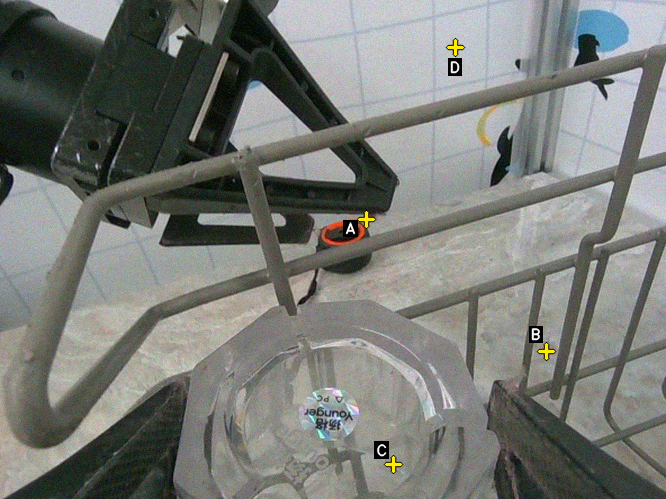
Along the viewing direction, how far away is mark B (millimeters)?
337 millimetres.
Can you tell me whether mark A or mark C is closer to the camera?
Mark C.
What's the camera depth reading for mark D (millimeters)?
508 millimetres.
